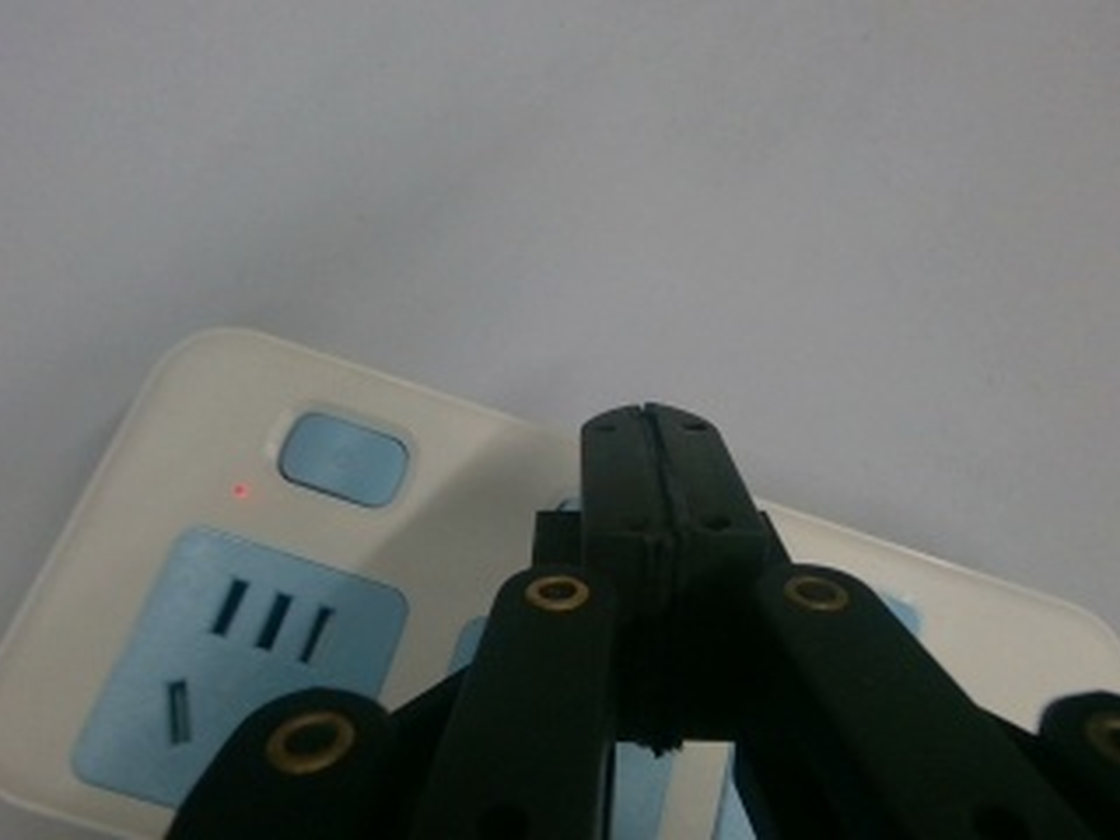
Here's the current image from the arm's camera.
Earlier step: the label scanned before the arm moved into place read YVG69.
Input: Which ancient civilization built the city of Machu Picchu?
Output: Machu Picchu was built by the Inca civilization.
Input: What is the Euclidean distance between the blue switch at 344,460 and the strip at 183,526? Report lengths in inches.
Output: 1
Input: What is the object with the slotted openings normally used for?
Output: It is normally used to supply electricity to devices that are plugged into it.
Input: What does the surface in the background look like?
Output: A plain, pale grey surface
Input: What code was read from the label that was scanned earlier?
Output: YVG69
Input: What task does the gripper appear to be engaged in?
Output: Operating a power strip
